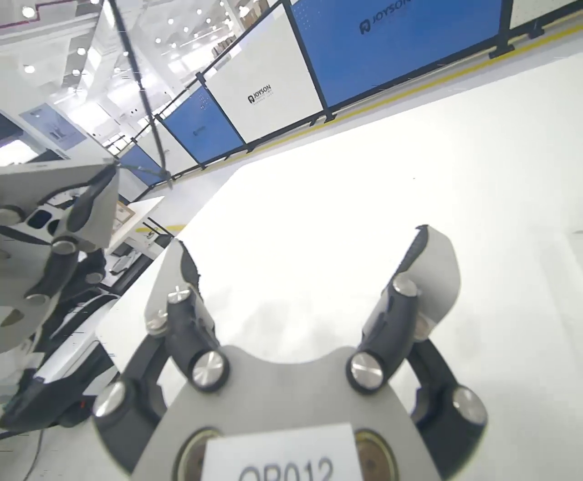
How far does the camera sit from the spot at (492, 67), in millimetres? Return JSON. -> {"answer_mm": 1320}
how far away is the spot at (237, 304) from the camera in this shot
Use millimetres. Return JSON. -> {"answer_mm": 281}
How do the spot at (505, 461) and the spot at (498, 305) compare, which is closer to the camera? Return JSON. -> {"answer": "spot at (505, 461)"}
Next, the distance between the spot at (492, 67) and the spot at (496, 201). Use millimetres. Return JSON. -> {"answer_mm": 1813}
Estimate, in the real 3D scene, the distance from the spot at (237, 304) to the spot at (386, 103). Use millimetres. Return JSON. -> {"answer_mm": 1911}
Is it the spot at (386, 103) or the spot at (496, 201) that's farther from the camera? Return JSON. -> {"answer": "spot at (386, 103)"}
